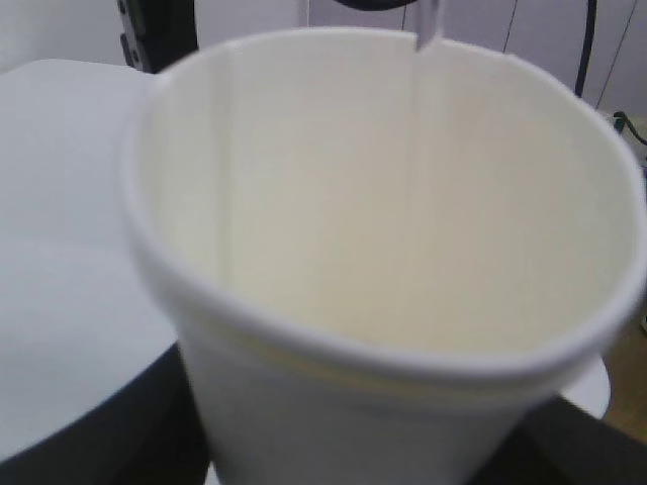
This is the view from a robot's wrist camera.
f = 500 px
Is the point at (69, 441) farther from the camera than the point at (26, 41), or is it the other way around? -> The point at (26, 41).
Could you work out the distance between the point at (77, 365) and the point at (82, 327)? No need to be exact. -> 3 centimetres.
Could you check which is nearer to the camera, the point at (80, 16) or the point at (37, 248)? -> The point at (37, 248).
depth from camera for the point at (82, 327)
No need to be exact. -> 27 centimetres.
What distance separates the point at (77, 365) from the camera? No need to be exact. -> 25 centimetres.
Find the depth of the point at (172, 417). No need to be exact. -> 8 centimetres.
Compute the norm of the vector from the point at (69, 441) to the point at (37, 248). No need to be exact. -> 29 centimetres.
